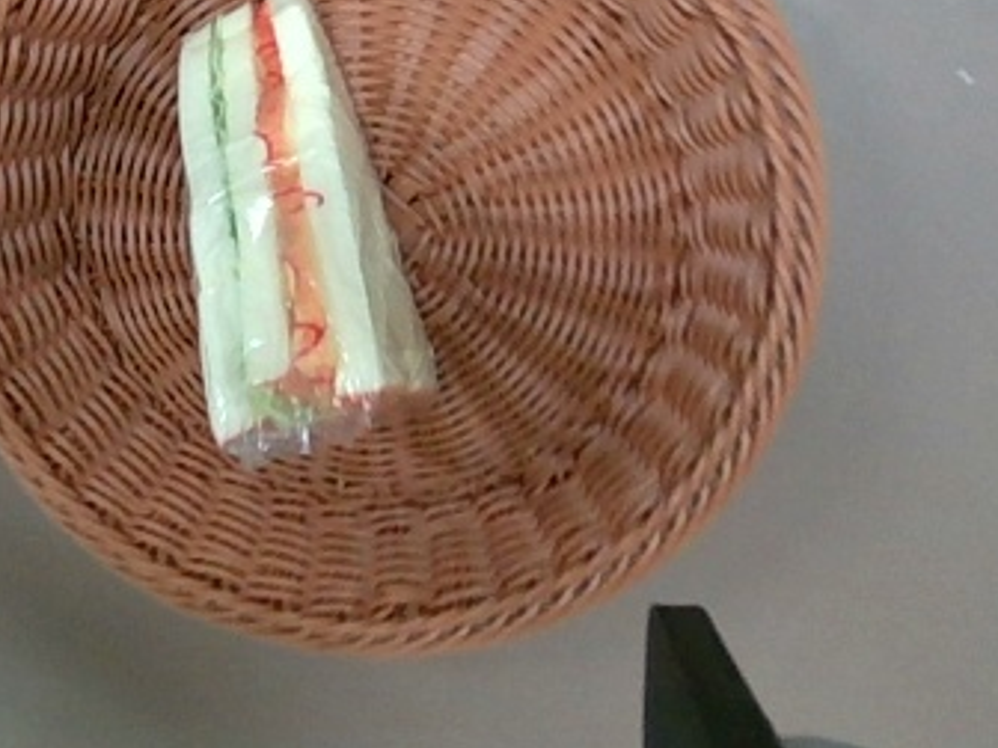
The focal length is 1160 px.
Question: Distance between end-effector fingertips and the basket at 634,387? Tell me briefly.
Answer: Distance from the fingertips to the basket at 634,387: 273 millimetres.

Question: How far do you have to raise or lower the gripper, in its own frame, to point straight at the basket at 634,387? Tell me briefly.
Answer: It's 39 millimetres down.

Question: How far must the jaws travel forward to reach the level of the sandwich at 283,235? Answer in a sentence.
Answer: Moving straight along its axis, the tool tip reaches the level of the sandwich at 283,235 after 174 millimetres.

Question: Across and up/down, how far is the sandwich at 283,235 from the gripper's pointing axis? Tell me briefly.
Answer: Shift 21 millimetres left and 29 millimetres up.

